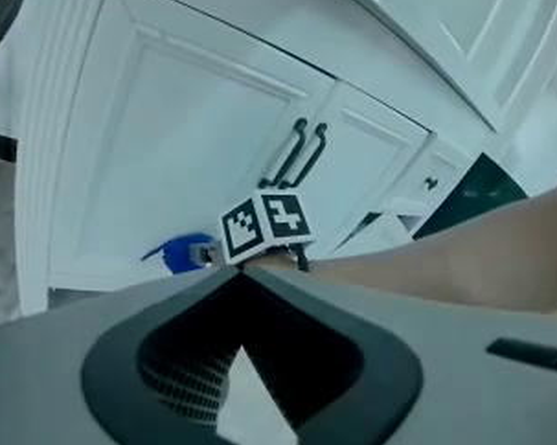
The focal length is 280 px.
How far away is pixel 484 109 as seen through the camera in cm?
53.9

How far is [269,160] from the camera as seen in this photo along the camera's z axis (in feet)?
1.288

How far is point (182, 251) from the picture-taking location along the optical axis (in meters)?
0.430

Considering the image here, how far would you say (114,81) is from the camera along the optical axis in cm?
21.9

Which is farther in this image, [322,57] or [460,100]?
[460,100]

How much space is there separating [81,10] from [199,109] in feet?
0.531

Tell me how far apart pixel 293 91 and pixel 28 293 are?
57.2 cm

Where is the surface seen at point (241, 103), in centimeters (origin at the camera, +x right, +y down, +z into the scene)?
(-4.2, -13.9, 30.3)

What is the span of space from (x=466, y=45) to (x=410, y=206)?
1.312 meters

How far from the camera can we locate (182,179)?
0.355 m

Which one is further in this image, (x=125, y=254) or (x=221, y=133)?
(x=125, y=254)

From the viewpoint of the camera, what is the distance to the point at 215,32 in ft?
0.732

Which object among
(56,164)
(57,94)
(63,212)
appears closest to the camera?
(57,94)

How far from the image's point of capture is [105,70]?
0.206m

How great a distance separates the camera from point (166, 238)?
0.432 metres

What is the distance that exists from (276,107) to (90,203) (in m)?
0.277

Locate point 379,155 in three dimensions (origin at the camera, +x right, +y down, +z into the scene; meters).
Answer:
(0.192, -0.118, 0.501)

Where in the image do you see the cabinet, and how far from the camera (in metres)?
(193, 127), 0.301 metres
